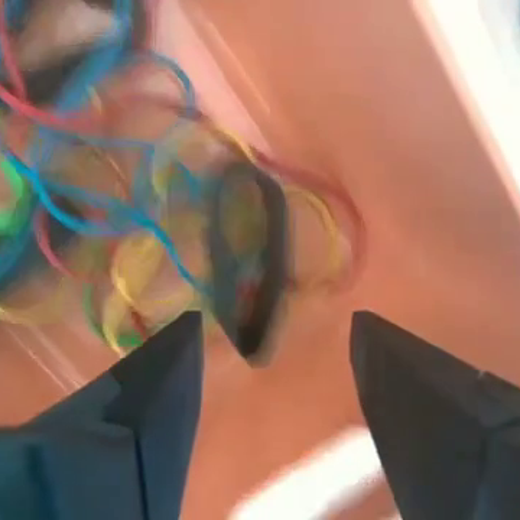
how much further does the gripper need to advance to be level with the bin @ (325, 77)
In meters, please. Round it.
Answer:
0.03
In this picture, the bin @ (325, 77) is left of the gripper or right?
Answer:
right
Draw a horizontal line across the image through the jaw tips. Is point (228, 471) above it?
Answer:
no
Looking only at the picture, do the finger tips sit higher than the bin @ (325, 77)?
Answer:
no
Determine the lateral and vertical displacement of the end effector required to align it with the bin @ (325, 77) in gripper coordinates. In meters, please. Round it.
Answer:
0.02 to the right, 0.06 up
